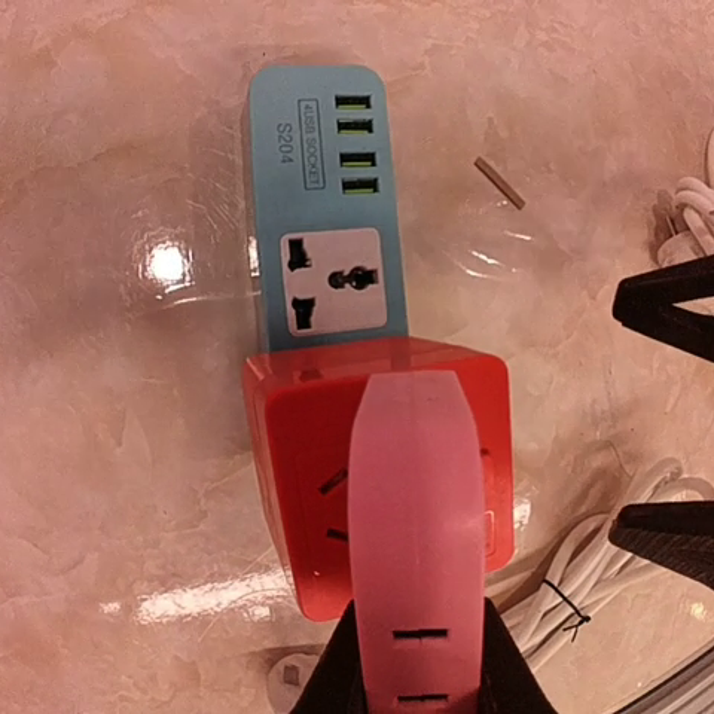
Q1. Cropping away the lower part of the picture bit by bit, which of the red cube adapter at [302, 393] or the white plug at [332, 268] is the last to remain?
A1. the white plug

Q2. If a cord tied at the lens exactly reached the white plug, would it be too short for the red cube adapter?
A2. no

